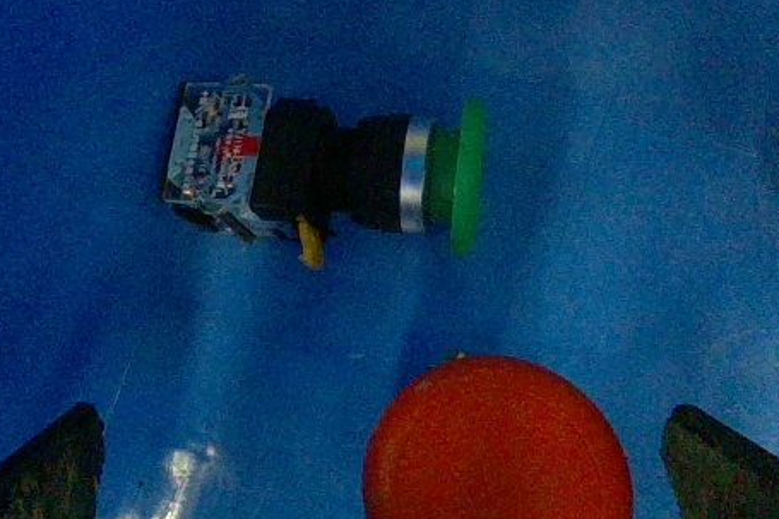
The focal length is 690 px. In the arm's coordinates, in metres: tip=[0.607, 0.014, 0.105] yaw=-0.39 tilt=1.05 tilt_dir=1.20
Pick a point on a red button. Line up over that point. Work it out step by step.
Red button: pixel (499, 492)
Spot straight below the gripper: (381, 396)
Error right in the image ~ 0.016 m
Error up in the image ~ -0.015 m
Image right, in the arm's axes = (cos(yaw), sin(yaw)) = (cos(-0.39), sin(-0.39)) = (0.925, -0.380)
Image up, in the arm's axes = (-sin(yaw), cos(yaw)) = (0.380, 0.925)
Move = error right * image right + error up * image up = 0.016 * (0.925, -0.380) + (-0.015) * (0.380, 0.925) = (0.009, -0.020) m
Goal = tip + move = (0.607, 0.014) + (0.009, -0.020) = (0.616, -0.006) m
Distance to move = sqrt(0.009**2 + (-0.020)**2) = 0.022 m
Lined up before the move (within 0.02 m)? 0.022 >= 0.02, so no
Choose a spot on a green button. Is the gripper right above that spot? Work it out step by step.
Green button: pixel (329, 172)
Spot straight below the gripper: (381, 396)
Error right in the image ~ -0.007 m
Error up in the image ~ 0.072 m
Image right, in the arm's axes = (cos(yaw), sin(yaw)) = (cos(-0.39), sin(-0.39)) = (0.925, -0.380)
Image up, in the arm's axes = (-sin(yaw), cos(yaw)) = (0.380, 0.925)
Move = error right * image right + error up * image up = -0.007 * (0.925, -0.380) + 0.072 * (0.380, 0.925) = (0.021, 0.069) m
Goal = tip + move = (0.607, 0.014) + (0.021, 0.069) = (0.628, 0.083) m
Distance to move = sqrt(0.021**2 + 0.069**2) = 0.072 m
Lined up (within 0.02 m)? 0.072 >= 0.02, so no
